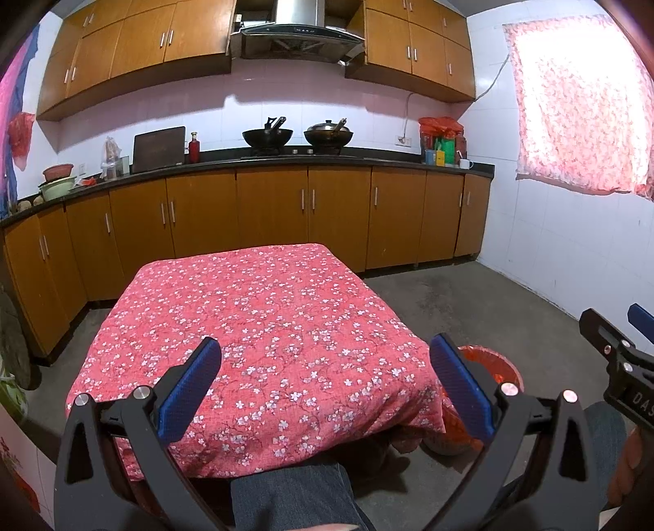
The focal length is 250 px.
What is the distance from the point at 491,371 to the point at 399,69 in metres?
1.90

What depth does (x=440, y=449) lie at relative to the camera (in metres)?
0.54

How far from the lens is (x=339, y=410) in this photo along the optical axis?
10.07 inches

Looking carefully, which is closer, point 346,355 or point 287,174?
point 346,355

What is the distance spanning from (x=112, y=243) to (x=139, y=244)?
0.20 meters

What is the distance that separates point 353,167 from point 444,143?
1131mm

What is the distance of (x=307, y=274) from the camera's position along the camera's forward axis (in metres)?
0.57

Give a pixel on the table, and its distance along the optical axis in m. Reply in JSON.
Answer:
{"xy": [262, 327], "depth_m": 0.386}

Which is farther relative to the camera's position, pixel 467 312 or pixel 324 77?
pixel 324 77

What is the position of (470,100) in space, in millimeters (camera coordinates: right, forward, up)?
(1318, 1663, 1521)

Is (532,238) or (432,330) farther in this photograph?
(532,238)

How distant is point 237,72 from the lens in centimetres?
137.2

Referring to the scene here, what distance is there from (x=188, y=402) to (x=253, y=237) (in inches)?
51.72

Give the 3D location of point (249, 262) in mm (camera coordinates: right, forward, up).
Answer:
(-199, 630, 8)

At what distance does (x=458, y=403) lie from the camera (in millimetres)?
83

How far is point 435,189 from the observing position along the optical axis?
1.57 meters

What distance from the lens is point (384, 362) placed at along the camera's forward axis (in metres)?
0.32

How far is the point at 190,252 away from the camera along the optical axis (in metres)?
1.24
